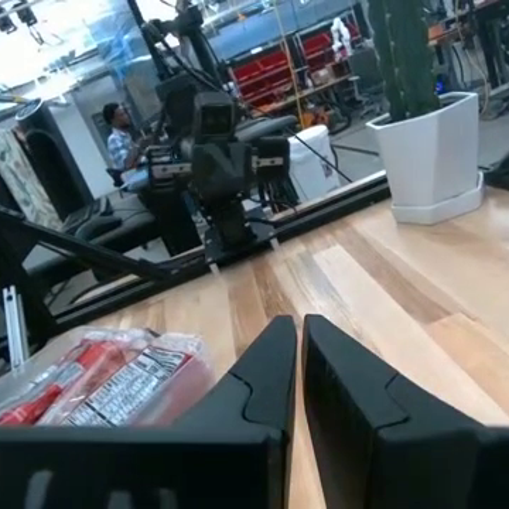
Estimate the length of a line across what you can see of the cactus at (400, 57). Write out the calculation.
Physical span ≈ 6.1 cm
Opposite edges: (379, 62), (430, 51)
Span in pixels = √((430 − 379)² + (62 − 51)²) = 52 px
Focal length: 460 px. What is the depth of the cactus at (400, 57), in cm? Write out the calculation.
Depth = focal length × physical span ÷ span in pixels = 460 × 6.1 ÷ 52 = 54.0 cm
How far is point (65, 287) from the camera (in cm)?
95.1
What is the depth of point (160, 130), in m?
0.620
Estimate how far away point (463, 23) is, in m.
4.066
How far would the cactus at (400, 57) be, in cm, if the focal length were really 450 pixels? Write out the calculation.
Depth = focal length × physical span ÷ span in pixels = 450 × 6.1 ÷ 52 = 52.8 cm
